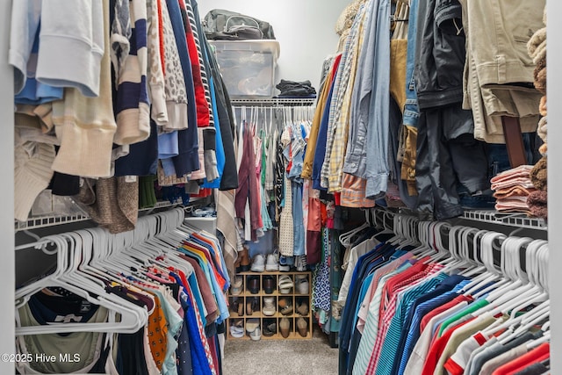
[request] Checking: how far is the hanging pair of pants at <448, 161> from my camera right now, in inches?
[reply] 65.8 inches or so.
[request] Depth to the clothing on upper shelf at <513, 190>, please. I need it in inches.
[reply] About 55.5 inches.
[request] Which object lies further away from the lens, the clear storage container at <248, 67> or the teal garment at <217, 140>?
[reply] I think the clear storage container.
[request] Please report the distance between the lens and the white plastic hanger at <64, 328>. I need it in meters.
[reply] It's roughly 1.411 meters from the lens.
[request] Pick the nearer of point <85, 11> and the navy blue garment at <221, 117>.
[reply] Going with point <85, 11>.
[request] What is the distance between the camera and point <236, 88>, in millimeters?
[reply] Approximately 3759 millimeters.
